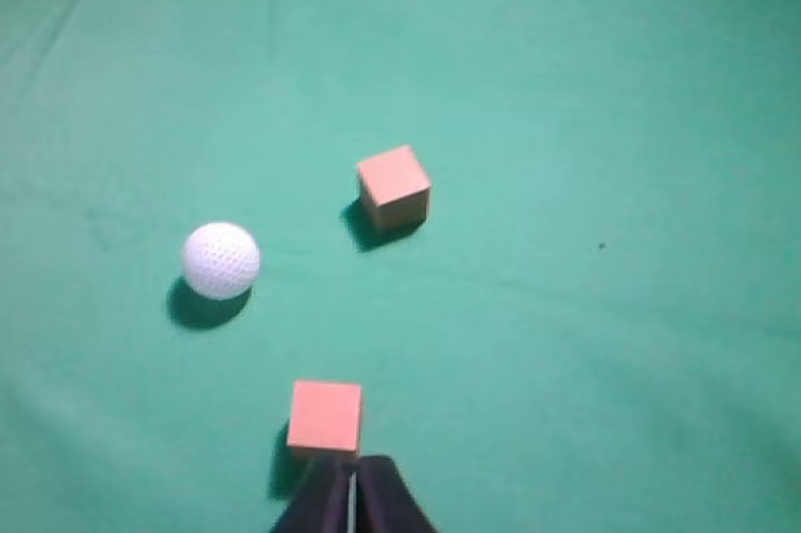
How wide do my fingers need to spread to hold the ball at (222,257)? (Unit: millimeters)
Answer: 39 mm
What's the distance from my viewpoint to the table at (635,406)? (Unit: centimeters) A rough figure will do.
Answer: 34 cm
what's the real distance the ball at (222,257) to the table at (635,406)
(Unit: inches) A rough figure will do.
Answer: 8 in
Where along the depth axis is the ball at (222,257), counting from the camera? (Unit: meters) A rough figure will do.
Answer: 0.34 m
